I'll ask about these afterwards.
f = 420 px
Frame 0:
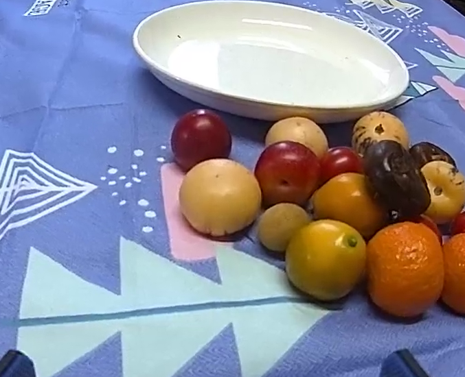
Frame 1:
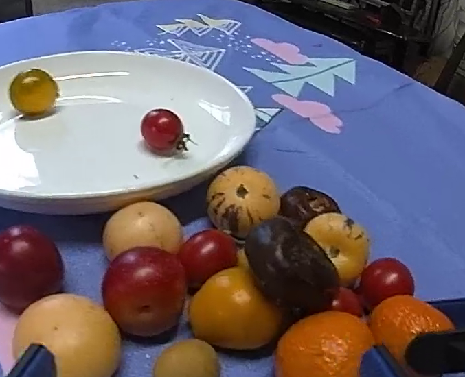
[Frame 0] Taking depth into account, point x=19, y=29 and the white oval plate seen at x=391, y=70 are 43.8cm apart.
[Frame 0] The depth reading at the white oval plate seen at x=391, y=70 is 38.0cm.
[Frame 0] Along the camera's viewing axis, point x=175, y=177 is 27.2cm out.
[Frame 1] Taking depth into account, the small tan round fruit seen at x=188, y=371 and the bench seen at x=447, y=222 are 23.4cm apart.
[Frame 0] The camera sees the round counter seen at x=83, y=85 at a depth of 35.4cm.
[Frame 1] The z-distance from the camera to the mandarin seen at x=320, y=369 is 13.9cm.
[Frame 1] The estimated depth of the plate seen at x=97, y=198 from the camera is 20.7cm.
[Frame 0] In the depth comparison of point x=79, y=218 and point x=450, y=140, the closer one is point x=79, y=218.
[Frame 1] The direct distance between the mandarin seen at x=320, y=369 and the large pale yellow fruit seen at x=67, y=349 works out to 9.5cm.
